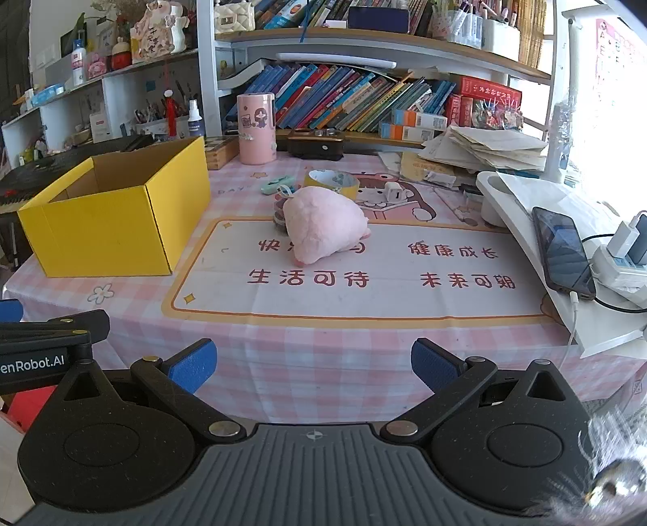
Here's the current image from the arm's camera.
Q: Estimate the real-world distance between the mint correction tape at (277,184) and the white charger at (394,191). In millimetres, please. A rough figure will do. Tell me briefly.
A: ~202 millimetres
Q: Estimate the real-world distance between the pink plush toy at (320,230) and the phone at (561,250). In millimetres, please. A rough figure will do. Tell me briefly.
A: ~302 millimetres
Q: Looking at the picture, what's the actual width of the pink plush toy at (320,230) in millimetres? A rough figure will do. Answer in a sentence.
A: That'd be about 85 millimetres.
